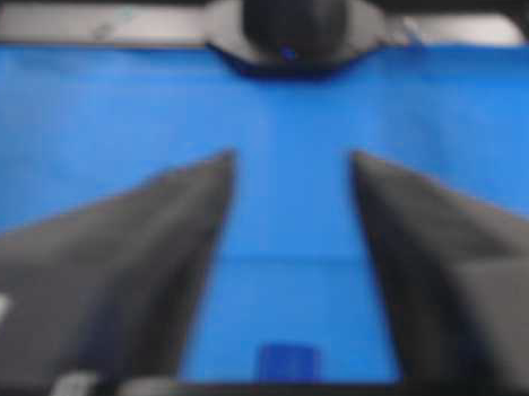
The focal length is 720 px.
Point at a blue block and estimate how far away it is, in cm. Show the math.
Pixel: (289, 362)
Edge pixels: (257, 362), (320, 362)
Span in the image = 320 - 257 = 63 px
Physical span ≈ 3.7 cm
Distance from the camera = focal length × physical span / span in the image = 720 × 3.7 / 63 = 42.3 cm
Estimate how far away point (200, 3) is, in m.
0.906
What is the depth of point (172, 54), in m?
0.772
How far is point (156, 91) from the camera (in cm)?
72.6
